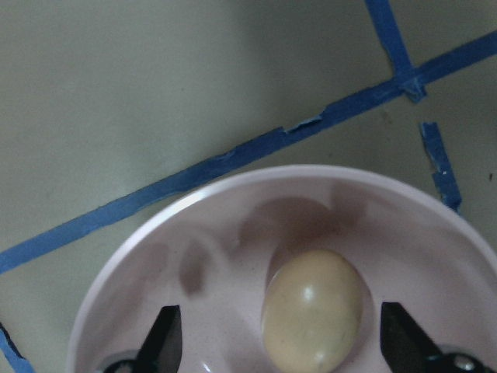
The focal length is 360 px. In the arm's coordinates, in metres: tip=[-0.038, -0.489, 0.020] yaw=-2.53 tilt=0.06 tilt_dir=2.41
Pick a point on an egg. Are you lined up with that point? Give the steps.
Egg: at (313, 310)
Spot straight below the gripper: (278, 316)
Error right in the picture ≈ 0.014 m
Error up in the picture ≈ 0.009 m
Picture right, in the arm's axes = (cos(yaw), sin(yaw)) = (cos(-2.53), sin(-2.53)) = (-0.819, -0.574)
Picture up, in the arm's axes = (-sin(yaw), cos(yaw)) = (0.574, -0.819)
Move = error right × picture right + error up × picture up = 0.014 × (-0.819, -0.574) + 0.009 × (0.574, -0.819) = (-0.006, -0.015) m
New position = tip + move = (-0.038, -0.489) + (-0.006, -0.015) = (-0.044, -0.504) m
Length of the move = √((-0.006)² + (-0.015)²) = 0.016 m
Lined up (within 0.02 m)? 0.016 < 0.02, so yes
